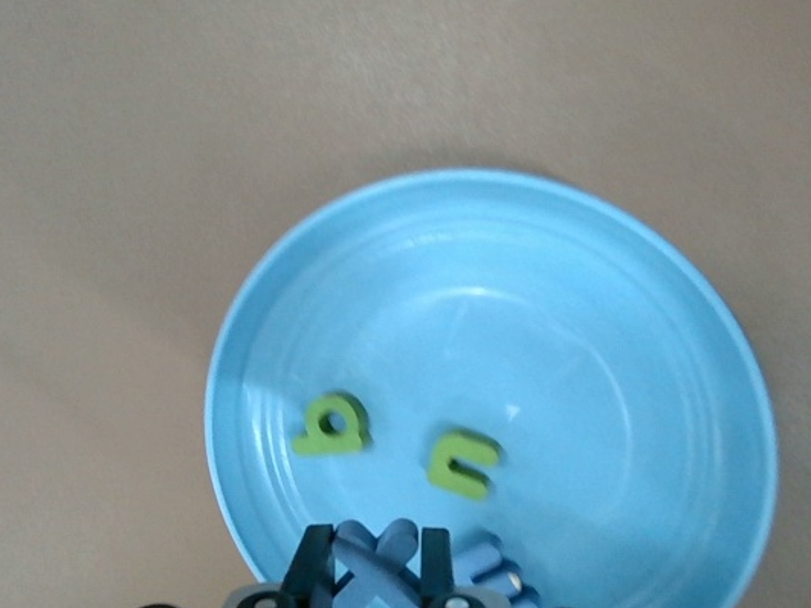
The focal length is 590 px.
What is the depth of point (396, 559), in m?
0.151
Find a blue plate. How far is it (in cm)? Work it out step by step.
Pixel: (501, 306)
Endpoints: (218, 340), (775, 456)
Size in pixels = sqrt((775 - 218)**2 + (456 - 340)**2) = 569 px
True size ~ 19.1 cm
Depth = focal length * true size / size in pixels = 590 * 19.1 / 569 = 19.8 cm
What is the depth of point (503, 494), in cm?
22.8
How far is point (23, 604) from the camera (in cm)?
31.7
